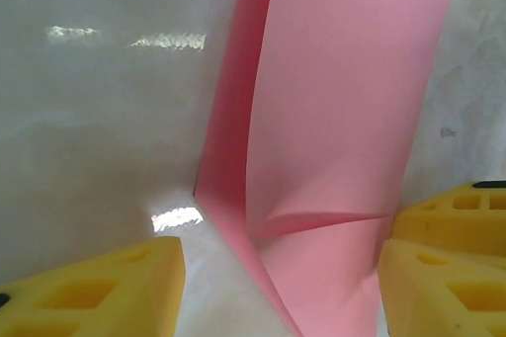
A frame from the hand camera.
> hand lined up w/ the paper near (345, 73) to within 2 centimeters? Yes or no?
no
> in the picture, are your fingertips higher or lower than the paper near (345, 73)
lower
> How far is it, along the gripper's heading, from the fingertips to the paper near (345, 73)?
roughly 51 millimeters
